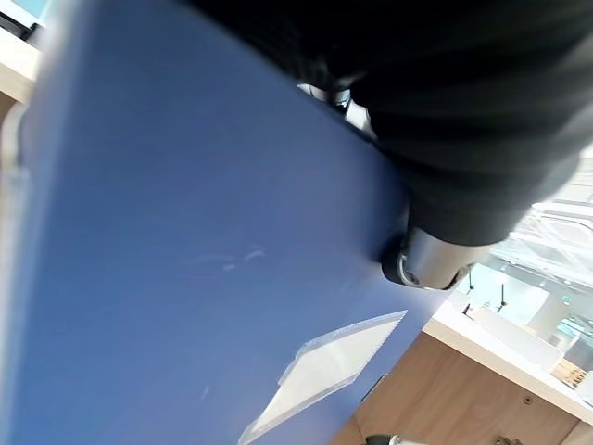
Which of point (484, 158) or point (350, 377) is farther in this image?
point (350, 377)

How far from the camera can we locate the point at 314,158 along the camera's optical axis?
0.07 metres

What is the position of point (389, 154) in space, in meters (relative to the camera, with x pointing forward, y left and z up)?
(0.085, -0.025, 0.025)

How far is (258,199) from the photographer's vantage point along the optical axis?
7.1 cm

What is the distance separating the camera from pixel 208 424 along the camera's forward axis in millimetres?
114

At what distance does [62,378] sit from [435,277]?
0.369 feet

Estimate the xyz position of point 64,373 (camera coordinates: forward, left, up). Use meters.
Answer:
(0.068, 0.056, -0.032)

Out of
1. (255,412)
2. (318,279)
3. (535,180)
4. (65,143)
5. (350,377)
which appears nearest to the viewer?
(65,143)

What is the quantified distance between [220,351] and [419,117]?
8.7cm

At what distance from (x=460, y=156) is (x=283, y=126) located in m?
0.04

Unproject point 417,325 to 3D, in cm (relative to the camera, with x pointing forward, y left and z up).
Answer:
(18.5, -7.3, -5.6)

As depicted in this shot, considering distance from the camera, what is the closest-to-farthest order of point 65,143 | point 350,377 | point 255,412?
point 65,143
point 255,412
point 350,377

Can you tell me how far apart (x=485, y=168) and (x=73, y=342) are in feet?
0.34

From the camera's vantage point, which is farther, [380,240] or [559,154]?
[380,240]

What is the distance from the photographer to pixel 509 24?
48 millimetres

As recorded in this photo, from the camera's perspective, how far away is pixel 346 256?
0.10 metres

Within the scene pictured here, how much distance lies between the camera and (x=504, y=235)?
0.09 m

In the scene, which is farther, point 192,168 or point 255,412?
point 255,412

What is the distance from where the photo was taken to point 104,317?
0.07m

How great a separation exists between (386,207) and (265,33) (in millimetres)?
62

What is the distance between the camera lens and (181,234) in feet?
0.21

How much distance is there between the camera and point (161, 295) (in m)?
0.07

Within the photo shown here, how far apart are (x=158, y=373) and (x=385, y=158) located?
0.09 metres
